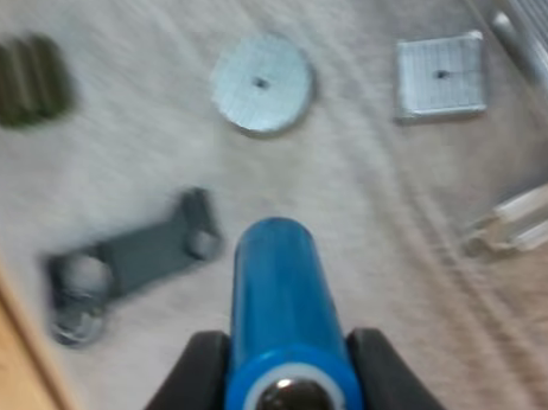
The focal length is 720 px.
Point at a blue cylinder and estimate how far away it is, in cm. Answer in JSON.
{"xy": [286, 339], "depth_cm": 9.1}
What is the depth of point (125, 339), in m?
0.382
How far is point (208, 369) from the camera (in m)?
0.093
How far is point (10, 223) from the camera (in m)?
0.397
